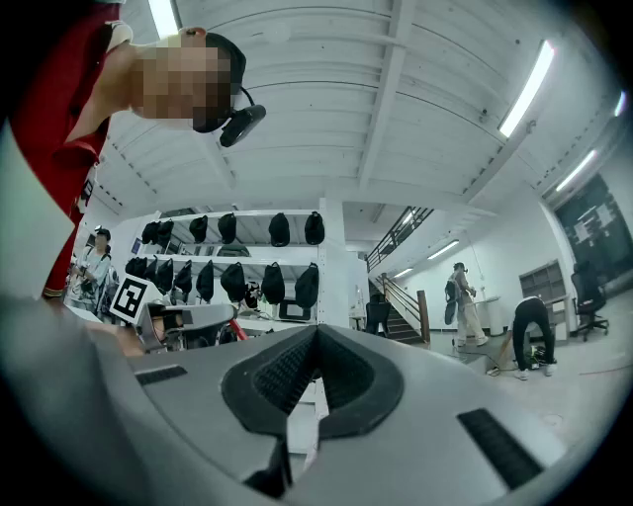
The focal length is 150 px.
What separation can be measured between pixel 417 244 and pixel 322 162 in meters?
3.546

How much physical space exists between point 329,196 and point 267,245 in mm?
977

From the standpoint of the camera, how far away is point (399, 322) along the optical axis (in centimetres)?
355.2

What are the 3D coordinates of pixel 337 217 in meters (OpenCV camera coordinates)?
(0.224, -0.383, 1.680)

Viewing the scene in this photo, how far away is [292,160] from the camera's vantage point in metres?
1.779

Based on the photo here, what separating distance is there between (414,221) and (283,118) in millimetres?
3971

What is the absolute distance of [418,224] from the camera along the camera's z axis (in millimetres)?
3406

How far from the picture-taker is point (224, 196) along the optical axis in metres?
2.243

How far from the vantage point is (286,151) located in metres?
1.664

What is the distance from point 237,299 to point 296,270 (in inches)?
18.24

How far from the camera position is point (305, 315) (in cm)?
105.2

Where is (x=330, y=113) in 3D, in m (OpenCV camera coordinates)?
(0.132, -1.447, 1.231)

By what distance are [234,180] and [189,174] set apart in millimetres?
802

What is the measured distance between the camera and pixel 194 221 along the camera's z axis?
1.056 meters

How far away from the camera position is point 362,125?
1327 millimetres

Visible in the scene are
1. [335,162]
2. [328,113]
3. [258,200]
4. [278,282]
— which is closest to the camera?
[278,282]

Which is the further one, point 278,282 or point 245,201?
point 245,201

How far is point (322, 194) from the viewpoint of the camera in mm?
2174

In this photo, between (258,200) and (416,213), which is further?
(416,213)

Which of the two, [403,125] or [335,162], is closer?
[403,125]

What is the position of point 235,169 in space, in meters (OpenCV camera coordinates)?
(-1.202, -1.197, 1.864)

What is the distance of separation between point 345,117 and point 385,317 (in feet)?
9.784

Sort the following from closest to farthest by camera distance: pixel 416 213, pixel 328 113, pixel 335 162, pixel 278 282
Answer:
pixel 278 282
pixel 328 113
pixel 335 162
pixel 416 213
